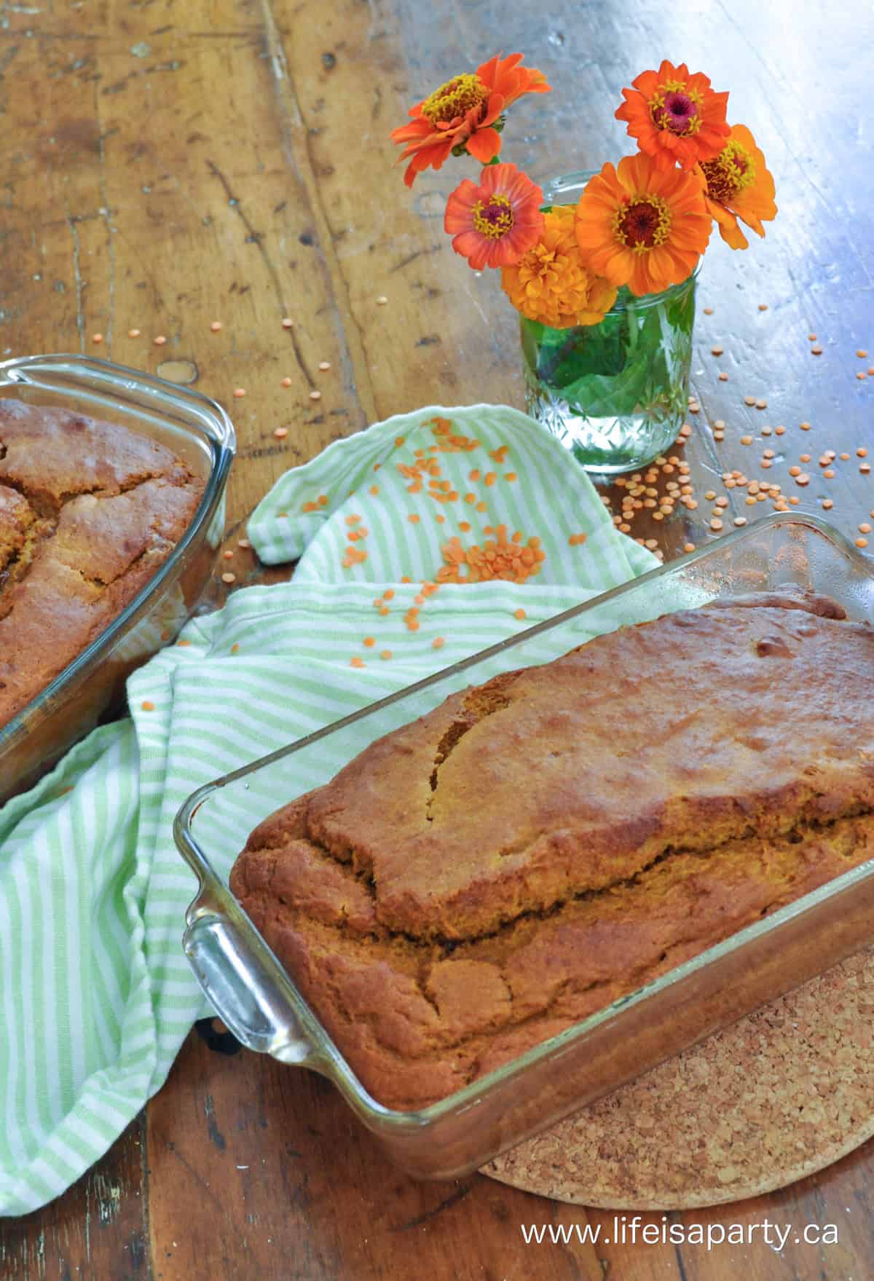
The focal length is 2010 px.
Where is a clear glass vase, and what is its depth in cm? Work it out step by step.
Position in the image: (612, 371)
Endpoints: (588, 173), (619, 470)
Size in the image = sqrt((619 - 588)^2 + (470 - 173)^2) = 299 px
True size ≈ 12.8 cm
Distance from the camera = focal length * true size / size in the image = 2010 * 12.8 / 299 = 86.0 cm
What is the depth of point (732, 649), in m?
0.728
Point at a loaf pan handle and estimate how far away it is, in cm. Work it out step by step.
Position in the image: (244, 988)
Endpoints: (190, 912), (306, 1066)
Size in the image = sqrt((306 - 190)^2 + (1066 - 912)^2) = 193 px
True size ≈ 6.4 cm
Distance from the camera = focal length * true size / size in the image = 2010 * 6.4 / 193 = 66.7 cm
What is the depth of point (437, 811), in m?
0.690
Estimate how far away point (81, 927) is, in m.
0.745
